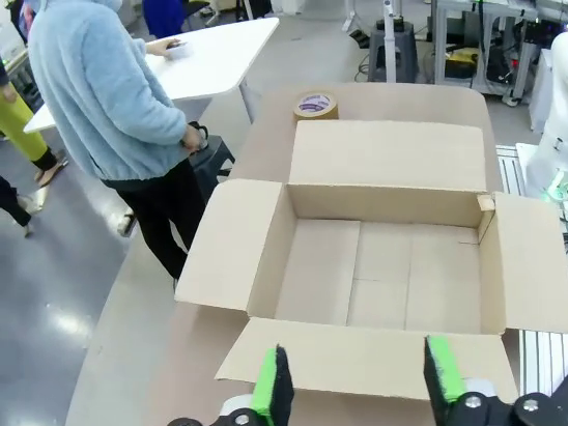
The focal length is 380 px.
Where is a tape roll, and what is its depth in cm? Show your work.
Pixel: (316, 104)
Edge pixels: (294, 107), (337, 105)
Apparent span = √((337 − 294)² + (107 − 105)²) = 43 px
Actual span ≈ 10.3 cm
Depth = focal length × actual span / apparent span = 380 × 10.3 / 43 = 91.0 cm
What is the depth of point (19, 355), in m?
1.61
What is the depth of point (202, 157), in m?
1.60
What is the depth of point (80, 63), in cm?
61.2
